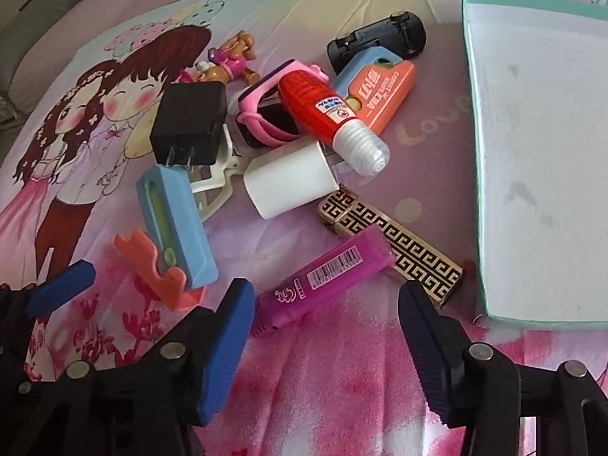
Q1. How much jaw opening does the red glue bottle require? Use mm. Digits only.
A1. 22

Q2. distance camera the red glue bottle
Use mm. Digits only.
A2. 161

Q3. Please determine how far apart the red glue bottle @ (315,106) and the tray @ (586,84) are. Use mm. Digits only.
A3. 187

